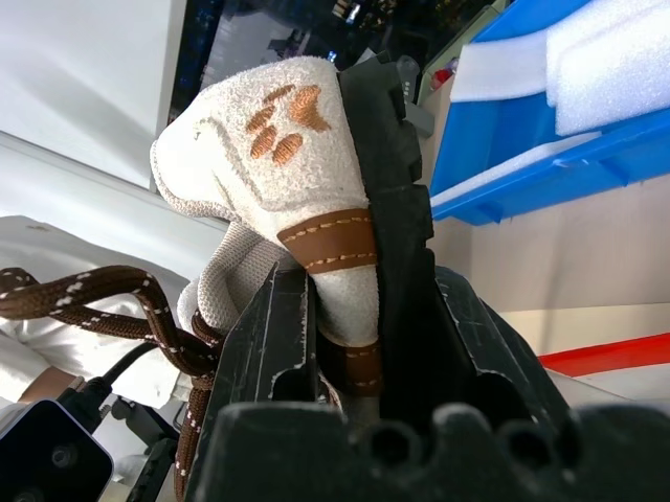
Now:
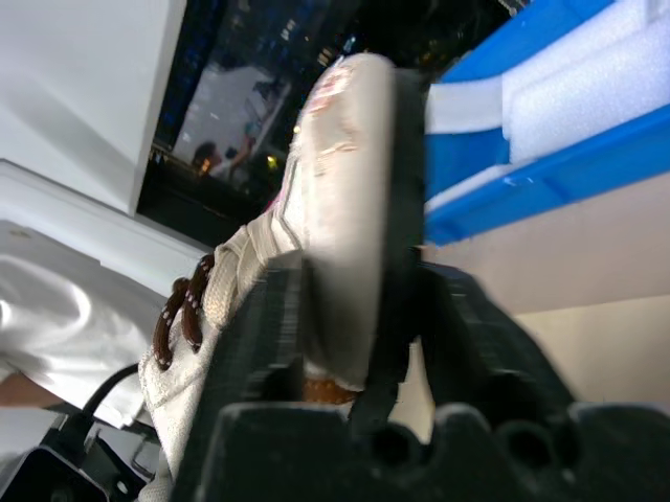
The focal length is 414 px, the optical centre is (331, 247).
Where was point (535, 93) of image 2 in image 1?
[587, 53]
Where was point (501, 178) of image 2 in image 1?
[551, 159]
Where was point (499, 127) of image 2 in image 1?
[543, 92]
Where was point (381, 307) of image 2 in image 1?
moved
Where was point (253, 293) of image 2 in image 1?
on the gripper
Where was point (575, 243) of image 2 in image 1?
[634, 229]
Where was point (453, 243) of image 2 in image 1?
[492, 221]
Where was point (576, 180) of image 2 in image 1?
[639, 160]
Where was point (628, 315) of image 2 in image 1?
out of view
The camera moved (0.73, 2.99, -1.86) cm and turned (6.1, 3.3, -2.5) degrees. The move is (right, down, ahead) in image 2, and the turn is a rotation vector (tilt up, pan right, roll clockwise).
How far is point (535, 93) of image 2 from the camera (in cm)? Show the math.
Match in image 1: (587, 53)
Lens distortion: small
With the camera's turn undone = (587, 53) rotated by (-6.1, -3.3, 2.5) degrees = (552, 119)
Disparity in y = 119 - 93 = 26 px
Pixels from centre = 119 - 247 = -128 px
Depth = (focal length · move down - pixels from centre · move ahead) / disparity = (414 · 2.99 - (-128) · (-1.86)) / 26 = (1237.86 - 238.08) / 26 = 999.78 / 26 = 38.5 cm
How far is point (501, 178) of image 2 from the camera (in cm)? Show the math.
Match in image 1: (551, 159)
Lens distortion: small
With the camera's turn undone = (551, 159) rotated by (-6.1, -3.3, 2.5) degrees = (521, 215)
Disparity in y = 215 - 178 = 37 px
Pixels from centre = 215 - 247 = -32 px
Depth = (focal length · move down - pixels from centre · move ahead) / disparity = (414 · 2.99 - (-32) · (-1.86)) / 37 = (1237.86 - 59.52) / 37 = 1178.34 / 37 = 31.8 cm
